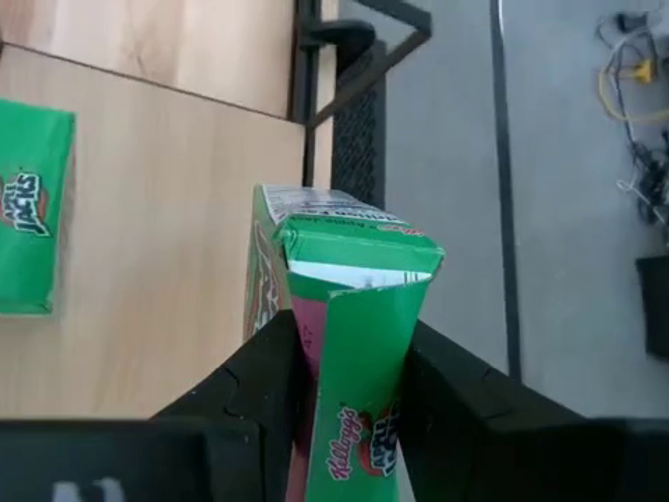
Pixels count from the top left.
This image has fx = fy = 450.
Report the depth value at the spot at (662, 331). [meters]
2.169

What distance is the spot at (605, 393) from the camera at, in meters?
1.920

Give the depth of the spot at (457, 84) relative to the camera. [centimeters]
173.2

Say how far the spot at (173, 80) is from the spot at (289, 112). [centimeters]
9.8

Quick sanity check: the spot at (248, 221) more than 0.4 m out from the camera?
no

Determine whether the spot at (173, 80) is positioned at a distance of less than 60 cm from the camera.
yes

